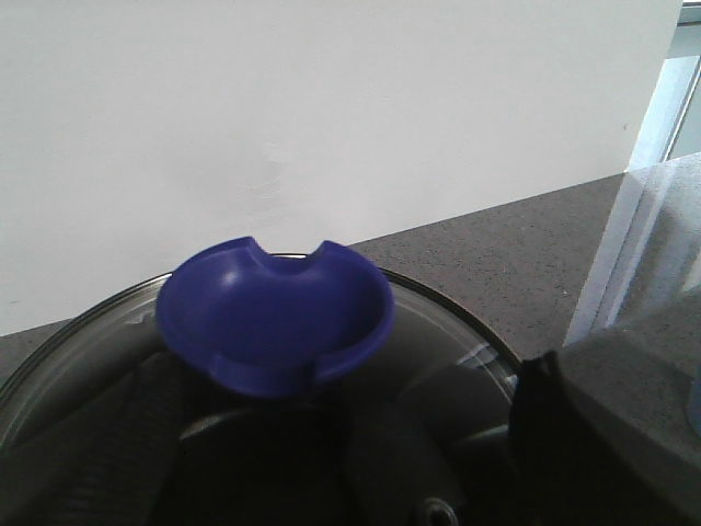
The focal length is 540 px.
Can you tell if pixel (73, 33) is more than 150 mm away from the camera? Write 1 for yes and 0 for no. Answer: 1
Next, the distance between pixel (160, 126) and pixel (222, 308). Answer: roughly 264 mm
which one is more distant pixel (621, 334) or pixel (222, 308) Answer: pixel (621, 334)
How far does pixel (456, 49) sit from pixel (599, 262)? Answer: roughly 238 mm
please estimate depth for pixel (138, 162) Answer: roughly 380 mm
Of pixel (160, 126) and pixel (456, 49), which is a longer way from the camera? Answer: pixel (456, 49)
